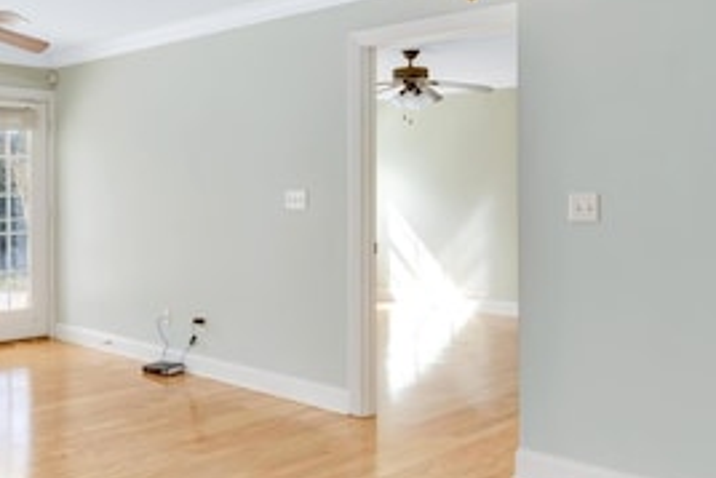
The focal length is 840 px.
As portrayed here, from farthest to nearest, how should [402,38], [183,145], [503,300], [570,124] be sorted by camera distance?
[503,300] → [183,145] → [402,38] → [570,124]

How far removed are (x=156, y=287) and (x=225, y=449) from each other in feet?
7.01

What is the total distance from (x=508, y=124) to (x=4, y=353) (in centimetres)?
545

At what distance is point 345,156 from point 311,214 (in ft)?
1.46

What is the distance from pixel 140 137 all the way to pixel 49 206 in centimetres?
133

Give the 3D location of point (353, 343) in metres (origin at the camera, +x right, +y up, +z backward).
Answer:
(-0.05, -0.58, -4.82)

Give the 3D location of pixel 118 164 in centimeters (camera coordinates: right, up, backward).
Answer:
(-184, 57, -618)

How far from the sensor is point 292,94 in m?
5.03

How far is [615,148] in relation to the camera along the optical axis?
3.58m

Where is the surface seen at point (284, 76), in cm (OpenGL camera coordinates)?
(-46, 99, -506)

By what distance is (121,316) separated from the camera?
6230 millimetres

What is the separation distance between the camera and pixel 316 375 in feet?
16.4

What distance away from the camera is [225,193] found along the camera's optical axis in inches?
215

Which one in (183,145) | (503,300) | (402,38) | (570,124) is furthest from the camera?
(503,300)

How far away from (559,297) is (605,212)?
1.34 ft

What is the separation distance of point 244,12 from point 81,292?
2.80 meters

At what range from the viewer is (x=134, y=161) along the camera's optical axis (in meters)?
6.06

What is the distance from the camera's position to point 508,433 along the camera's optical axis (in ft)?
15.1

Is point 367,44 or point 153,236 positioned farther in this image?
point 153,236

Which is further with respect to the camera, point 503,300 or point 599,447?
point 503,300

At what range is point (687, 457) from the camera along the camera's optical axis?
348 centimetres

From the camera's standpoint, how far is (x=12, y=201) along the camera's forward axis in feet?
21.4

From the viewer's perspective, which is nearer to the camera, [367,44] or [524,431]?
[524,431]
